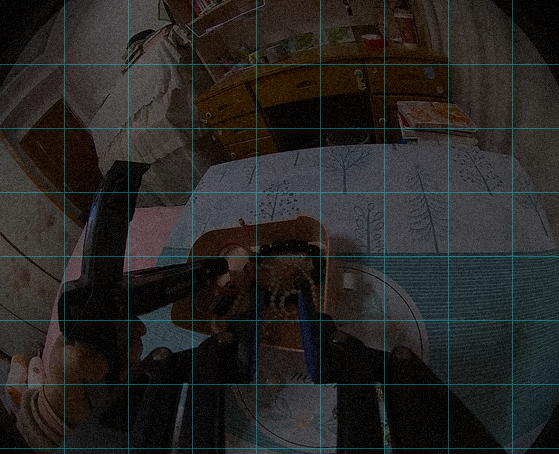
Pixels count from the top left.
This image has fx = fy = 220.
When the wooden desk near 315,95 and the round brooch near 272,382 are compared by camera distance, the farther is the wooden desk.
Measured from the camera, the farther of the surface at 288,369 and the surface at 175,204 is the surface at 175,204.
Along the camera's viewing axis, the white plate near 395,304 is 18 centimetres out.
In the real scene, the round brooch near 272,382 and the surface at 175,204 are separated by 167 centimetres, point to point.
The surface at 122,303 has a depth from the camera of 9 centimetres.
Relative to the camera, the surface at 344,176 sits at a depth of 29 centimetres.
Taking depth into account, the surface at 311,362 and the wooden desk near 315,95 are 93 centimetres apart.
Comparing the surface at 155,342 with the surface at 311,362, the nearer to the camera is the surface at 311,362.
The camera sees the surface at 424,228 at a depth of 20 centimetres.
